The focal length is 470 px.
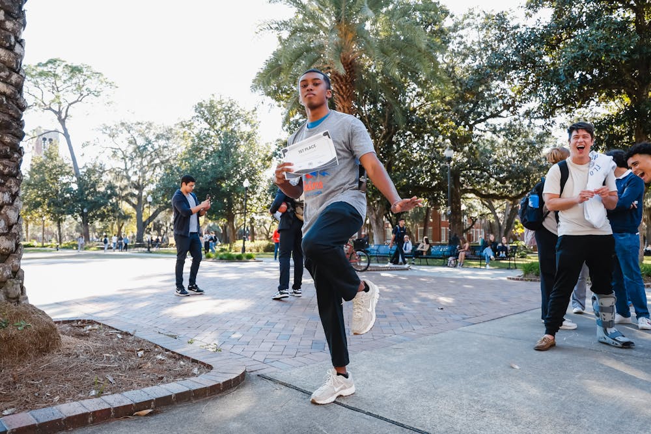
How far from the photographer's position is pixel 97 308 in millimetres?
6078

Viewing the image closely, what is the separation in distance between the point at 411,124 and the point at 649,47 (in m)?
12.3

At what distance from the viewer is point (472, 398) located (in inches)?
104

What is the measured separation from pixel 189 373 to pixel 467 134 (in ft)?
76.5

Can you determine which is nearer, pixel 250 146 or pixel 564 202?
pixel 564 202

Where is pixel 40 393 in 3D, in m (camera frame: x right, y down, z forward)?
(-1.59, 0.98, 2.61)

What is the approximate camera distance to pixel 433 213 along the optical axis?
7050 centimetres

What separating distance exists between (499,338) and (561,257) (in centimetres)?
93

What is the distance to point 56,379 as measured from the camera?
282 cm

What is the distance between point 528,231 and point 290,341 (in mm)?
2920

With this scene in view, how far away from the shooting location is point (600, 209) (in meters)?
3.75

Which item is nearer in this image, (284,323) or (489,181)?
(284,323)

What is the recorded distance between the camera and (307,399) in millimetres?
2680

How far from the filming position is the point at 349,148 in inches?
111

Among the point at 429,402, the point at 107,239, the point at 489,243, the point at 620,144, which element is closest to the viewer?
the point at 429,402

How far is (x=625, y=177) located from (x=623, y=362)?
84.9 inches

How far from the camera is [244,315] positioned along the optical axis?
18.3 ft

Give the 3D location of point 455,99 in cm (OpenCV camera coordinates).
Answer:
(625, -564, 2256)

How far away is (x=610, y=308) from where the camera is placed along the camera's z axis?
397 centimetres

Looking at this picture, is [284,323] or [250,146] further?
[250,146]

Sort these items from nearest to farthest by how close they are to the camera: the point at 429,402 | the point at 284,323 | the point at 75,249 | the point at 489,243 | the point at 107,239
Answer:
the point at 429,402 → the point at 284,323 → the point at 489,243 → the point at 107,239 → the point at 75,249

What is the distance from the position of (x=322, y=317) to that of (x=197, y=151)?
40937 millimetres

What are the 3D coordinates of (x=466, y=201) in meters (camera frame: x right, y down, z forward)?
(14.09, -1.56, 46.84)
